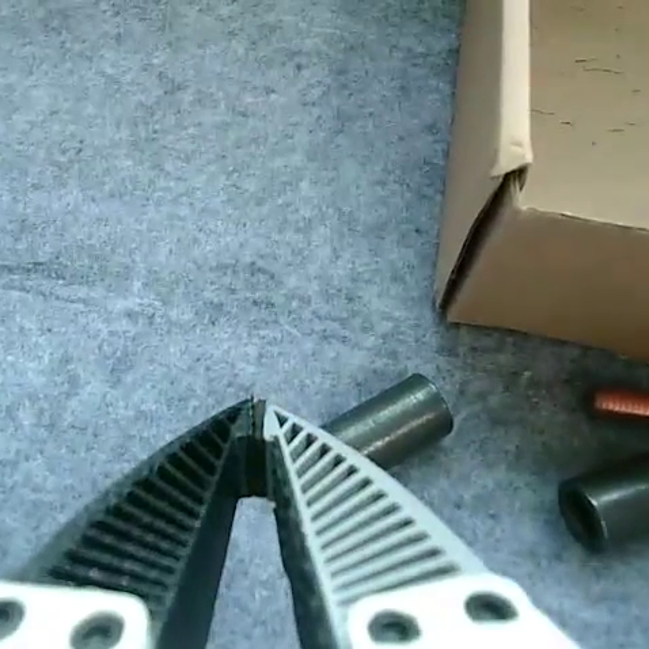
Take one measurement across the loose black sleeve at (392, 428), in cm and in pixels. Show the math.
Real size: about 1.6 cm
Edge pixels: (374, 397), (408, 456)
Size in pixels = sqrt((408 - 374)^2 + (456 - 397)^2) = 68 px
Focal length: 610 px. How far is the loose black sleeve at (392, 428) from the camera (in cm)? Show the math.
Distance = focal length * real size / size in pixels = 610 * 1.6 / 68 = 14.4 cm
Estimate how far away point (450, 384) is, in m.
0.167
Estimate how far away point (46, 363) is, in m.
0.171
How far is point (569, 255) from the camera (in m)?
0.127
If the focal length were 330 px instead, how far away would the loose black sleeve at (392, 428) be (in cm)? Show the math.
Distance = focal length * real size / size in pixels = 330 * 1.6 / 68 = 7.8 cm
